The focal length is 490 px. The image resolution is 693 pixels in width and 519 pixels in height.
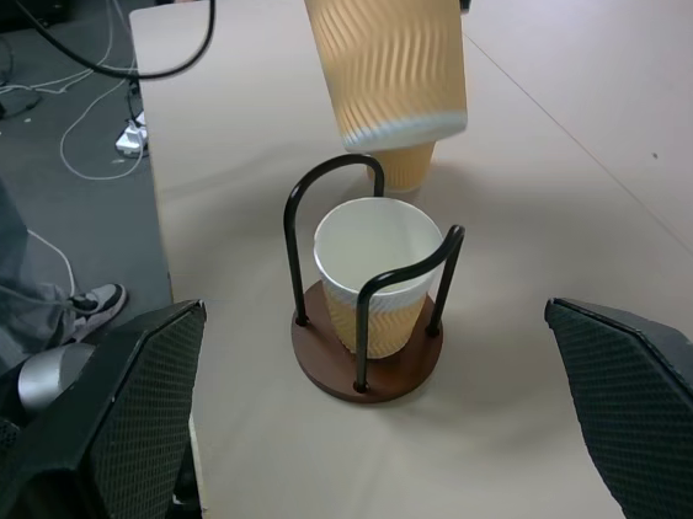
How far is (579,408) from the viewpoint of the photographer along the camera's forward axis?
9.4 cm

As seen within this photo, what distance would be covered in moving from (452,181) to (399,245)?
0.604 feet

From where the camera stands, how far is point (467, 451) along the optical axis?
0.289m

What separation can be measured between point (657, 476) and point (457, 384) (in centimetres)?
25.0

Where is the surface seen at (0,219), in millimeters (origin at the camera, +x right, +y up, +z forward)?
(-608, 70, 819)

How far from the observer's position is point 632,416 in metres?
0.077

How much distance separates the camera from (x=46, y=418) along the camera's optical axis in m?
0.060

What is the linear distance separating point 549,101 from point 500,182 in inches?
5.64

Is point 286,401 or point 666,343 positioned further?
point 286,401

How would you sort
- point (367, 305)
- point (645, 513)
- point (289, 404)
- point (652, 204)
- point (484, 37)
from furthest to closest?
point (484, 37)
point (652, 204)
point (289, 404)
point (367, 305)
point (645, 513)

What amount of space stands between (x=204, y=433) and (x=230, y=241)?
154 mm

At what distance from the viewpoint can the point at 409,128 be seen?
0.214 metres

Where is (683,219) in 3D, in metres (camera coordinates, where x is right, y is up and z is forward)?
(0.276, 0.033, 0.406)

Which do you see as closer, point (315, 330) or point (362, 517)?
point (362, 517)

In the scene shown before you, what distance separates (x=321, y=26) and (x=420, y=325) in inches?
7.77

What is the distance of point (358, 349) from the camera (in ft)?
0.883

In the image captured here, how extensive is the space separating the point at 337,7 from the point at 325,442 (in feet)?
0.770

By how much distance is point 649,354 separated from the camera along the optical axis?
0.245 ft

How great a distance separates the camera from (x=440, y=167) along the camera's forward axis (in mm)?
440

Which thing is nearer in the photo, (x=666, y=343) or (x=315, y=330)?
(x=666, y=343)

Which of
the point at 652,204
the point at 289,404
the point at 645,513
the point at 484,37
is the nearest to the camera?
the point at 645,513

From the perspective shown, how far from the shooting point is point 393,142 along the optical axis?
218mm

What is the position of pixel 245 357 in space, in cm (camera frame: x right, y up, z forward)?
(-6.8, -6.6, 32.5)
